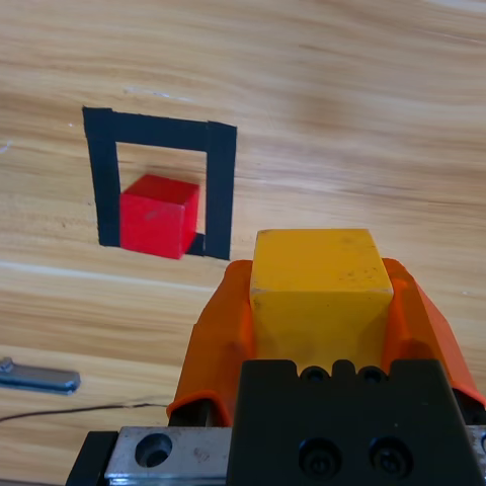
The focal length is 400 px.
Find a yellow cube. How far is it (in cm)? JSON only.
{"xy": [320, 293], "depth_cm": 11.8}
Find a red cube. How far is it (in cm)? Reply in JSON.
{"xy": [158, 205], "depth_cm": 24.6}
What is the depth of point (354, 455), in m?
0.065
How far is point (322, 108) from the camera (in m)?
0.253
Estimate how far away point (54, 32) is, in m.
0.238
